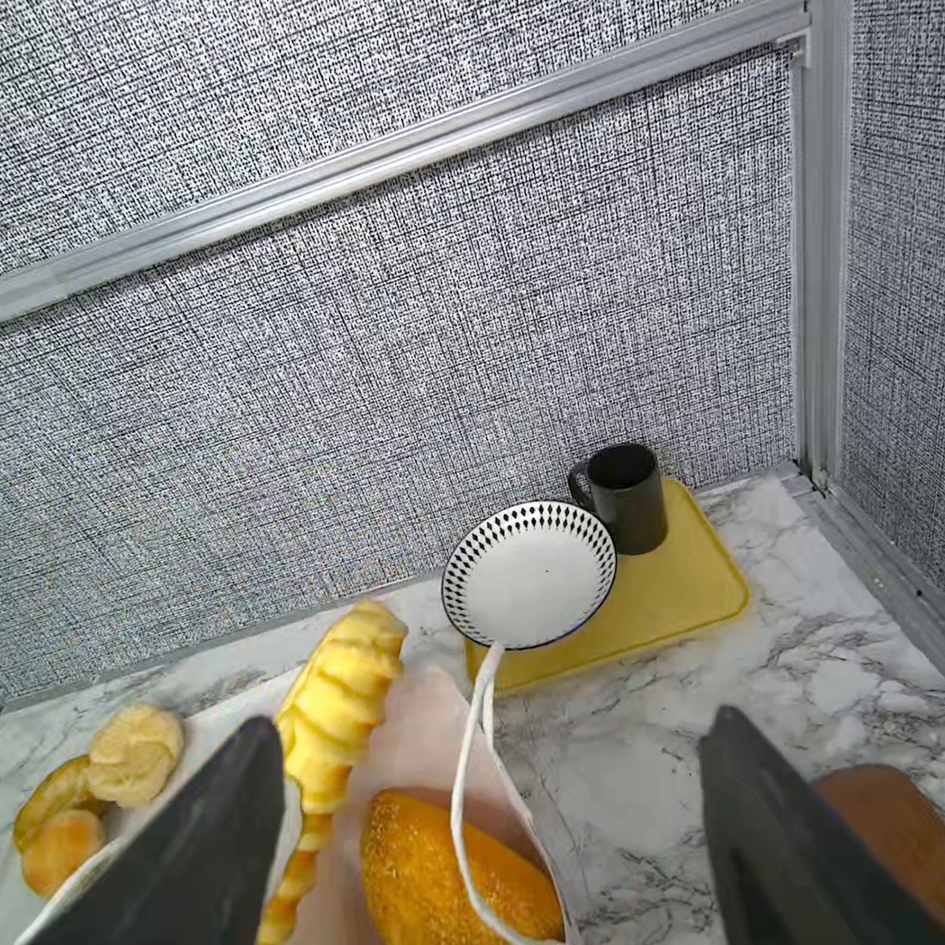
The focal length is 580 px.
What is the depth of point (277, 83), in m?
0.52
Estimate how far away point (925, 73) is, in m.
0.43
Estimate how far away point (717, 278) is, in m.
0.65
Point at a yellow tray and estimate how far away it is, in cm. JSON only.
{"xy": [677, 590], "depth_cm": 64.0}
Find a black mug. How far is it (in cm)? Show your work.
Position in the image: (614, 465)
Edge pixels: (588, 510), (663, 489)
Span in pixels = sqrt((663 - 588)^2 + (510 - 489)^2) = 78 px
True span ≈ 8.8 cm
Distance = focal length * true span / span in pixels = 580 * 8.8 / 78 = 65.4 cm
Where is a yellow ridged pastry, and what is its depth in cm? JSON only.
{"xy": [328, 715], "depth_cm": 28.2}
